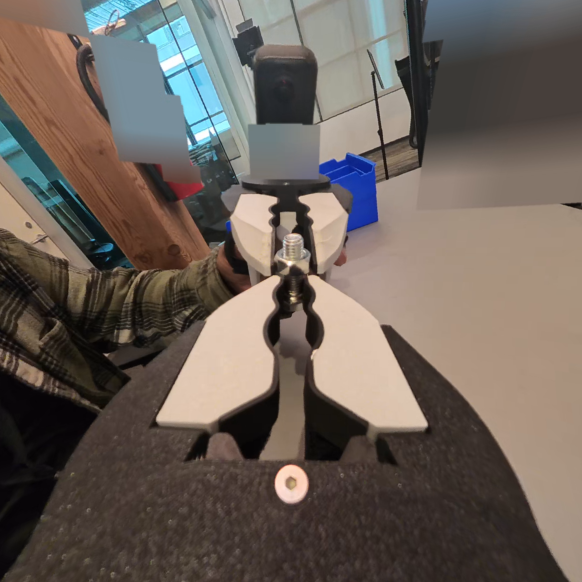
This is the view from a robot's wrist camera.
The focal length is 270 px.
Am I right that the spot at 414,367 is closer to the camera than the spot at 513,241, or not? yes
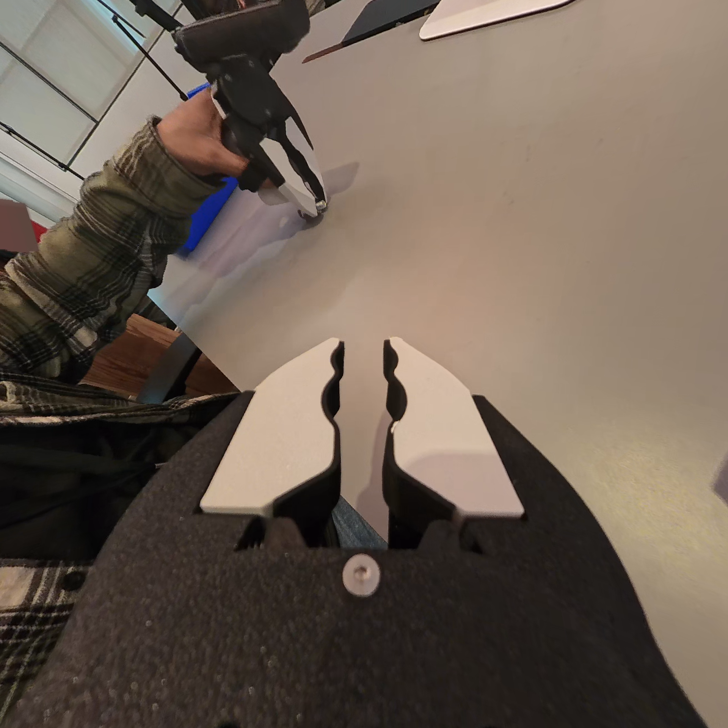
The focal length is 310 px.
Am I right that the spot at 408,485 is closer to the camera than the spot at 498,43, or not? yes
